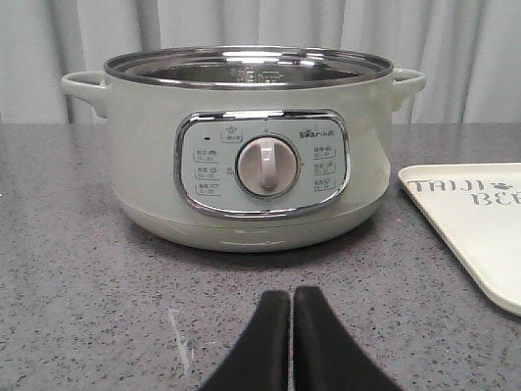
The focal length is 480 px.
Operator: Is the pot at <249, 162> sitting left or right of the fingertips?
Robot: Left.
Operator: How much farther forward along the gripper's pointing direction is the pot at <249, 162> than the fingertips (mm)? Roughly is fine.
Robot: Roughly 196 mm.
